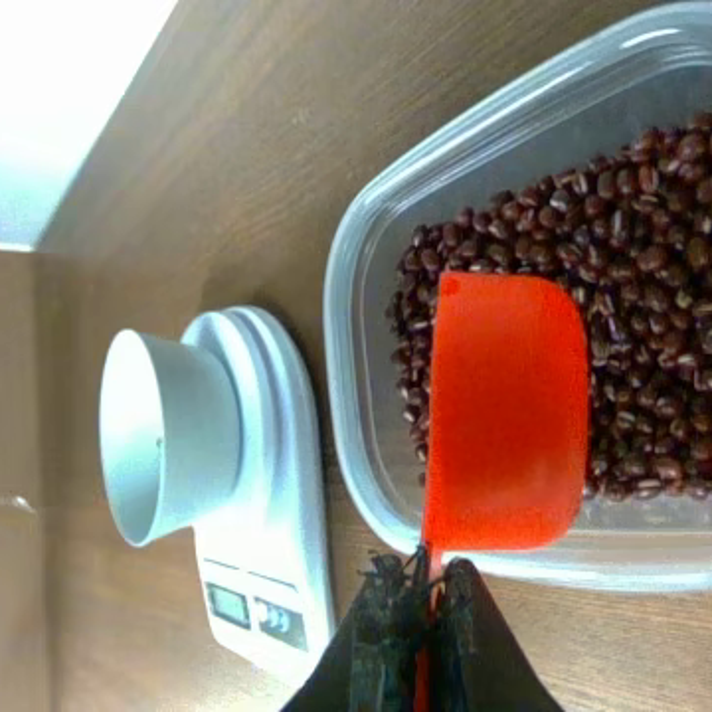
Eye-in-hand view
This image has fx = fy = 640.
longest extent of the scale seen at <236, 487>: 22.3 centimetres
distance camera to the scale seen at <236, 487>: 35.7 centimetres
